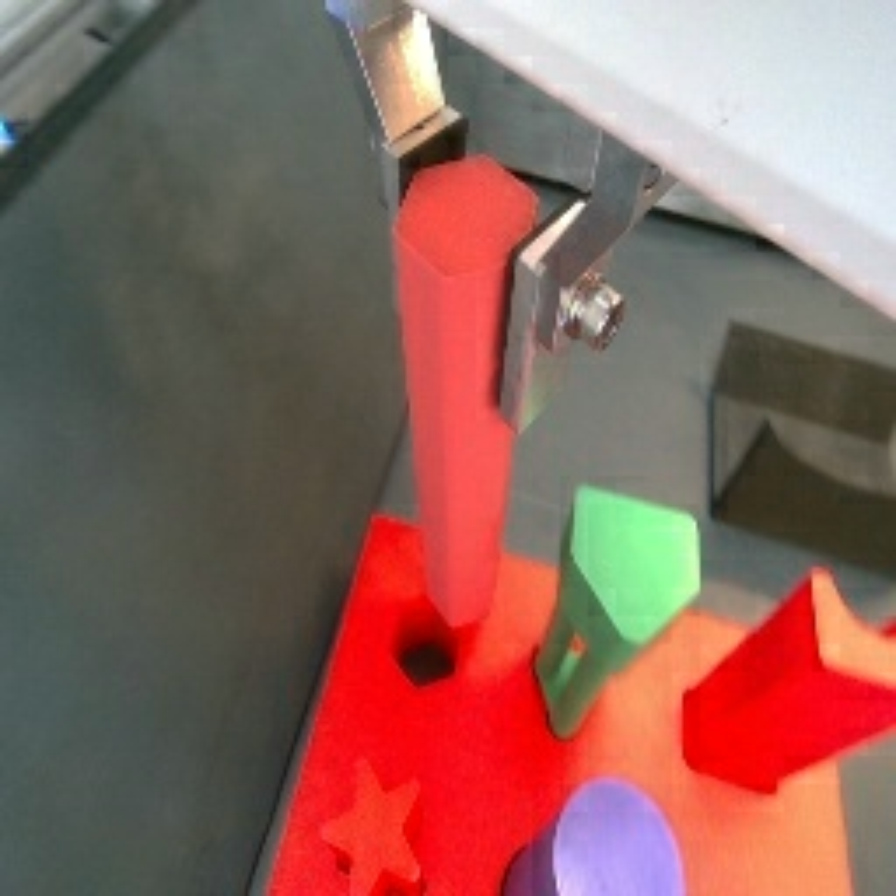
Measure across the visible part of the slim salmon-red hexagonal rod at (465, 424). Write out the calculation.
Real size ≈ 15.8 cm
Edges: (465, 162), (465, 624)
Size in the image = 624 − 162 = 462 px
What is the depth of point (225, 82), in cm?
30.3
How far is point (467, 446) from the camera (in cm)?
15.7
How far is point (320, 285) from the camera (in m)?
0.333
